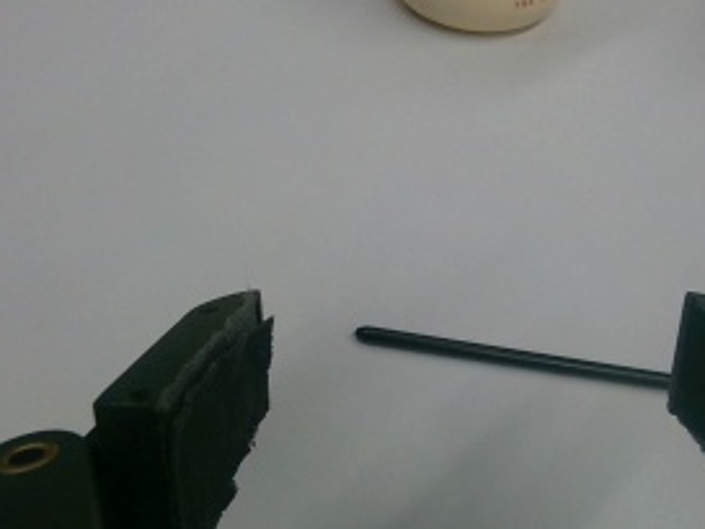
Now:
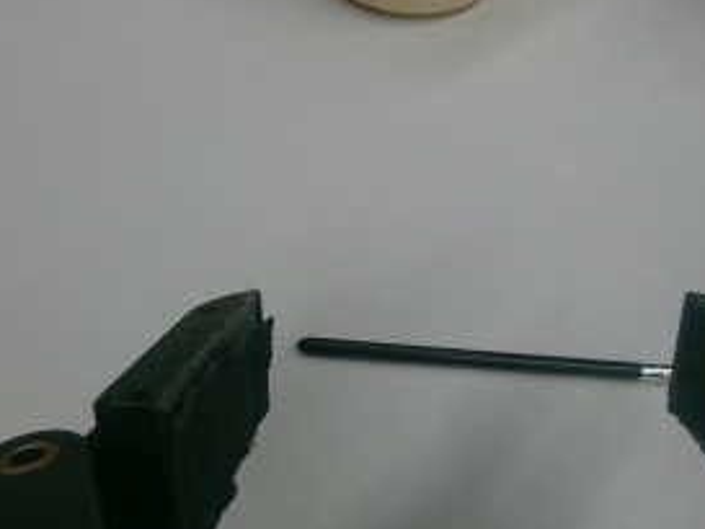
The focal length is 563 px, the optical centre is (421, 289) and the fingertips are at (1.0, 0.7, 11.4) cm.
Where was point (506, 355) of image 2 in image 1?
[513, 351]
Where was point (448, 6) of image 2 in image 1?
[510, 25]
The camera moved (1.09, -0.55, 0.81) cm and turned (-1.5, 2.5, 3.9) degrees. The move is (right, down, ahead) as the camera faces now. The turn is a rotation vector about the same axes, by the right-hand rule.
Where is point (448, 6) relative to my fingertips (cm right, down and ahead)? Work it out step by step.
Match in image 1: (510, 25)
Lens distortion: small, but the shift is too small to rely on once the turn is undone
Estimated depth ~ 29.5 cm
Right of the camera ~ 1.4 cm
Down from the camera ~ -15.0 cm
From the fingertips = (right, down, depth) - fingertips = (1.4, -15.0, 29.5) - (1.0, 0.7, 11.4) = (0.4, -15.7, 18.1) cm
Is that point where the fingertips would close? no
